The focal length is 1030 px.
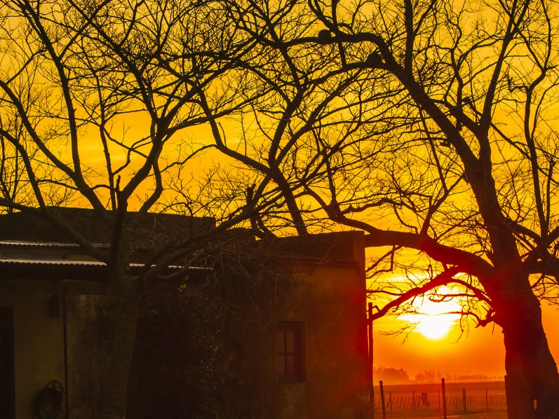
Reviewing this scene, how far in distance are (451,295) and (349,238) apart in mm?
2749

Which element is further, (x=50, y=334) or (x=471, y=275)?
(x=471, y=275)

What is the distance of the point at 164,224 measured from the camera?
18.7 m

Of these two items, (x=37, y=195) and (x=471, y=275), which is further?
(x=471, y=275)

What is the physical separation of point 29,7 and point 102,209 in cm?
243

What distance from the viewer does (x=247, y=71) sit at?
11.6 meters

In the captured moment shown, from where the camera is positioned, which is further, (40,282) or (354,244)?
(354,244)

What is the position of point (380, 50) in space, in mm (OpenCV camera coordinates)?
(1327, -2087, 13592)

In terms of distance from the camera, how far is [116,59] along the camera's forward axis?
11.5 meters

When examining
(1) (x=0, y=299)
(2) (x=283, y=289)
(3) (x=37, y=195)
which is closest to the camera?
(3) (x=37, y=195)

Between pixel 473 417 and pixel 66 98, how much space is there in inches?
1142

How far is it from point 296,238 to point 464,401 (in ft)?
71.0

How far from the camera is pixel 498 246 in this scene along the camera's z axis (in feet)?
62.6

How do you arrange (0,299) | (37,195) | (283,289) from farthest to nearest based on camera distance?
(283,289) → (0,299) → (37,195)

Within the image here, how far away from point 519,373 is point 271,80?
1163 cm

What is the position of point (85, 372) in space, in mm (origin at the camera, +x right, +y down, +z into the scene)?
(-2905, 2438, 15227)

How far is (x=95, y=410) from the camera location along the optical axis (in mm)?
15244

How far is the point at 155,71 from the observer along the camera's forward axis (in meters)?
11.6

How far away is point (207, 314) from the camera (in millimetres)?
15129

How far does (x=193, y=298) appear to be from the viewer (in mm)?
14960

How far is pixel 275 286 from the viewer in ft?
57.6

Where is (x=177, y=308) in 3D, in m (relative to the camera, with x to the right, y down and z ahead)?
(-1.48, 1.43, 14.72)

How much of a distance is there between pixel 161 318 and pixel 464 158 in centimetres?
706
